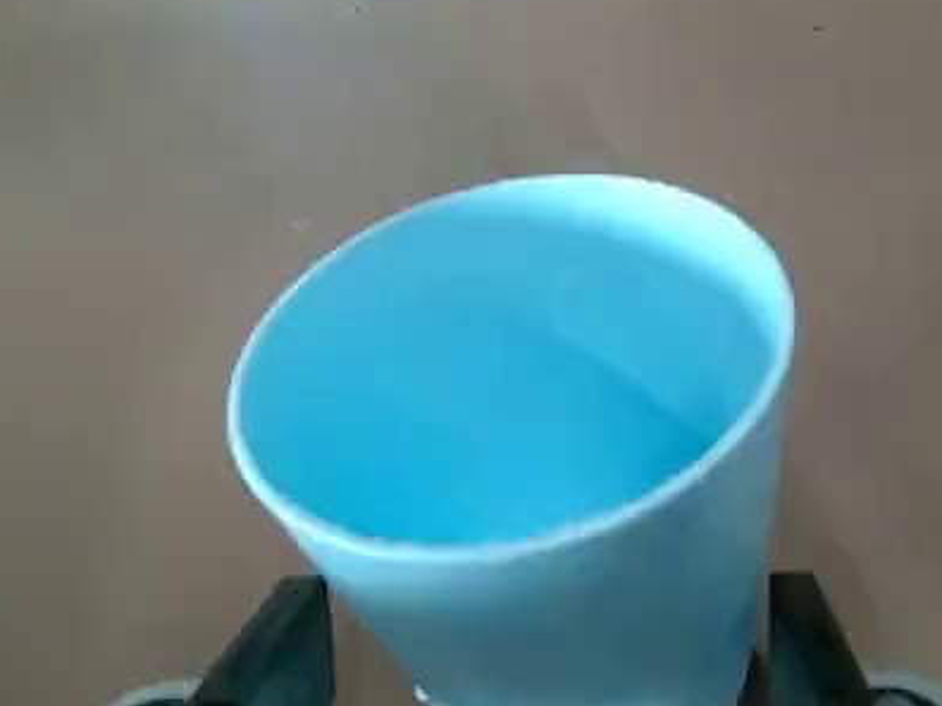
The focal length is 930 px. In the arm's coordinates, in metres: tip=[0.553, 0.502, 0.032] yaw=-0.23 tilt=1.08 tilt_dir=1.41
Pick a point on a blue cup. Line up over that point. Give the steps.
Blue cup: at (504, 411)
Spot straight below the gripper: (581, 684)
Error right in the image ≈ -0.007 m
Error up in the image ≈ 0.028 m
Image right, in the arm's axes = (cos(yaw), sin(yaw)) = (cos(-0.23), sin(-0.23)) = (0.974, -0.228)
Image up, in the arm's axes = (-sin(yaw), cos(yaw)) = (0.228, 0.974)
Move = error right × image right + error up × image up = -0.007 × (0.974, -0.228) + 0.028 × (0.228, 0.974) = (0.000, 0.029) m
New position = tip + move = (0.553, 0.502) + (0.000, 0.029) = (0.553, 0.531) m
Length of the move = √(0.000² + 0.029²) = 0.029 m
Already lined up (within 0.02 m)? 0.029 ≥ 0.02, so no
